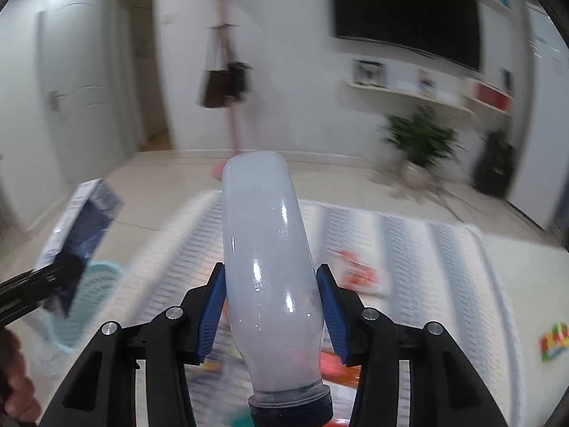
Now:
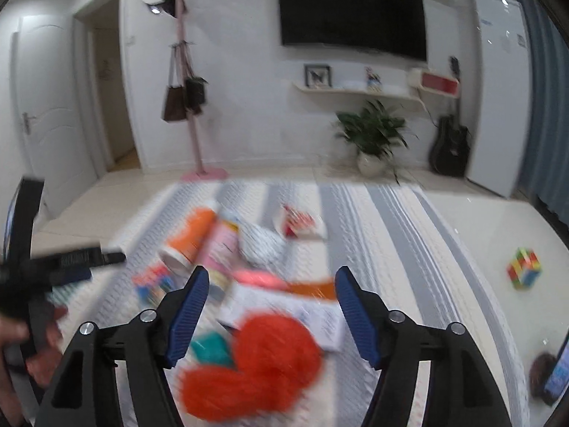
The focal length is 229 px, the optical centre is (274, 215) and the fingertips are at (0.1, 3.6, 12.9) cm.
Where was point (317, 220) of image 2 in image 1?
[380, 274]
